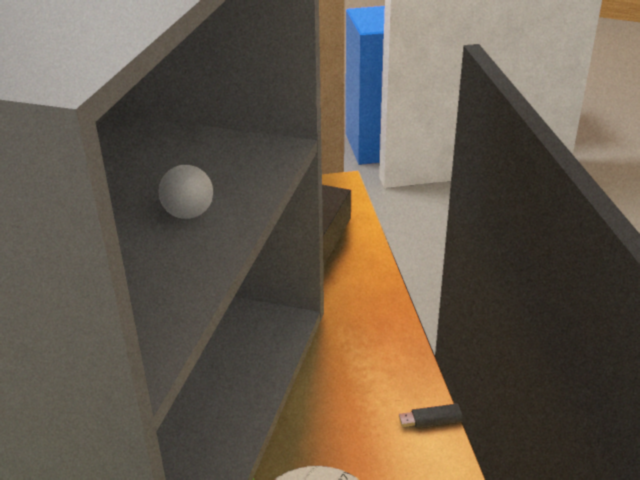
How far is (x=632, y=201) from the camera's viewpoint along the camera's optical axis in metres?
2.087

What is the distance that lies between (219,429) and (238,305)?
0.163 metres

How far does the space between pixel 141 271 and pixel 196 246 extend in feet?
0.146

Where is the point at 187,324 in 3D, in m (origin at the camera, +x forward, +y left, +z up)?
(0.520, 0.084, -0.053)

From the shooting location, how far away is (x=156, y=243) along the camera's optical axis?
23.26 inches

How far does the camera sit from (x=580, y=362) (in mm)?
776

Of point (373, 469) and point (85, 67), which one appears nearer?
point (85, 67)

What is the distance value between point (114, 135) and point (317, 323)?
0.269 meters

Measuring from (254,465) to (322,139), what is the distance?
24.76 inches

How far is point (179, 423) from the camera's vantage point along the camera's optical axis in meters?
0.710

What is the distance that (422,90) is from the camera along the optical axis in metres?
2.002

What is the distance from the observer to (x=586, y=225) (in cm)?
73.1

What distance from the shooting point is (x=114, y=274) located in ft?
1.266

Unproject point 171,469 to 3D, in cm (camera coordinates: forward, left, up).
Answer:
(67.0, 12.1, -18.7)

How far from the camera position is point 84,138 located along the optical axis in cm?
34.2

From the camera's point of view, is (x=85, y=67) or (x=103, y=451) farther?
(x=103, y=451)

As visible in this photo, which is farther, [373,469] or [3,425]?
[373,469]

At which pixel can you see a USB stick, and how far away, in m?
(431, 416), 0.716 m
